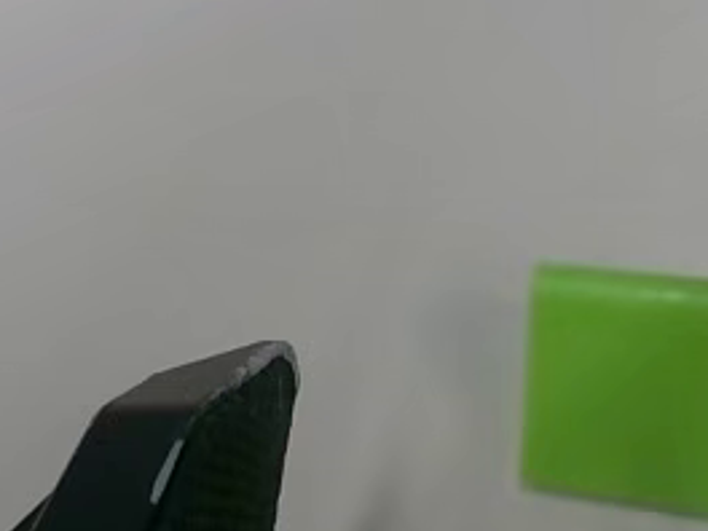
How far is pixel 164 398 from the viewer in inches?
3.11

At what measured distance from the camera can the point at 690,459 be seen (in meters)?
0.13

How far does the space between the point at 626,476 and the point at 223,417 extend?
0.07 metres

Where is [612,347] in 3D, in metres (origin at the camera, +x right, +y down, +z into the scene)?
(0.033, 0.010, 0.130)

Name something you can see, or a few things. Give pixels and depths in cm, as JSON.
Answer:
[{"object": "light green block", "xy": [644, 387], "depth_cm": 13.0}]

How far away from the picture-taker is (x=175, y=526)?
0.225ft

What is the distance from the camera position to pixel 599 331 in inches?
5.13

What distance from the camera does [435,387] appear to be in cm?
15.2

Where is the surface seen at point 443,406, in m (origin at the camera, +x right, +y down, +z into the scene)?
(0.013, 0.020, 0.150)

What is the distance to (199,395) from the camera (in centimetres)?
7.9

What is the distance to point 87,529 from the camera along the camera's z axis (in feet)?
0.22

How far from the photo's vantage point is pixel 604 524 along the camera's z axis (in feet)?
0.44
